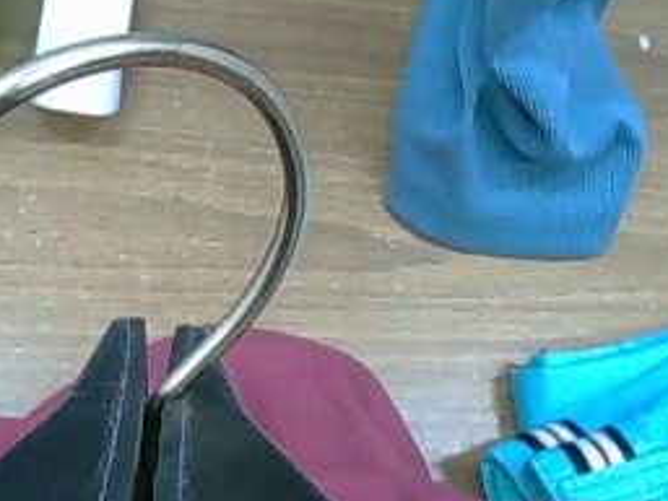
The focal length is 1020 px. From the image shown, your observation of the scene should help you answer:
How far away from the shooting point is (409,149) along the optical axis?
346 millimetres

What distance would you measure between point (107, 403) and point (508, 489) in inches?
8.92

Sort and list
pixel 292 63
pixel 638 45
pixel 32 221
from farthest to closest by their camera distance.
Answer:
1. pixel 638 45
2. pixel 292 63
3. pixel 32 221

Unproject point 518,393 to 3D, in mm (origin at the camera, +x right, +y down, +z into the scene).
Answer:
(59, 46, 342)

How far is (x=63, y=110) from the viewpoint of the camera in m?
0.318

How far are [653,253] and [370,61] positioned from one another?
12.2 centimetres

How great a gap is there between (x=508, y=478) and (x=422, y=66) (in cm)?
13.9

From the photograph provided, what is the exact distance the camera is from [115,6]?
0.334 m

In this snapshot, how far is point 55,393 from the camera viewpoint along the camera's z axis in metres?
0.310

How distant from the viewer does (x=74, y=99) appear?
1.048 ft

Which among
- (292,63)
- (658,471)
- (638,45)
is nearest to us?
(658,471)

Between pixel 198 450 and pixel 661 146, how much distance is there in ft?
1.085

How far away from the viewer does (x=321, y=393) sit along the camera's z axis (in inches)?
12.29

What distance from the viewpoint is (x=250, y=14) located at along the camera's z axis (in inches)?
14.56

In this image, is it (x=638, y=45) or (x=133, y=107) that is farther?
(x=638, y=45)

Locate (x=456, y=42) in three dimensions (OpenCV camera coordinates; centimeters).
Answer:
(4.0, -7.0, 34.6)

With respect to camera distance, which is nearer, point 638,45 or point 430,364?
point 430,364

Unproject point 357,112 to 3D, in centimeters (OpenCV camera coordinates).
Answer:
(0.8, -5.0, 36.8)

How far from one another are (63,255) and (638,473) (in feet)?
0.614

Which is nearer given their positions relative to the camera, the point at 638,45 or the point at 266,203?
the point at 266,203

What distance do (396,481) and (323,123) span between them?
132mm

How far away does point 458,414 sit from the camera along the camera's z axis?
34.5cm

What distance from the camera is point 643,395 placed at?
1.073 ft
